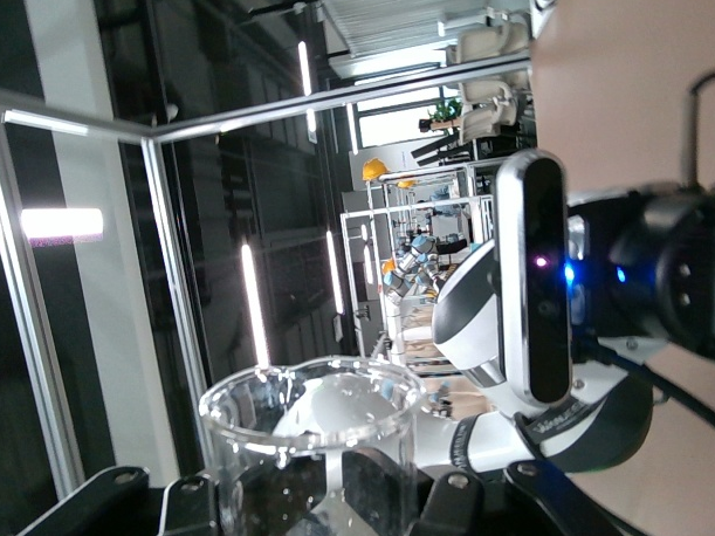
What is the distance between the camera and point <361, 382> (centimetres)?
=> 13.2 cm
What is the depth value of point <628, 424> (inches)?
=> 11.8 in
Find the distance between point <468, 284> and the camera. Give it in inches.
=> 12.5 in
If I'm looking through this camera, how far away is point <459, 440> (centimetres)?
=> 40.1 cm
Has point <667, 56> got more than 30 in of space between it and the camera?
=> no
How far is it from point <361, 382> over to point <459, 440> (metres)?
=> 0.308 m
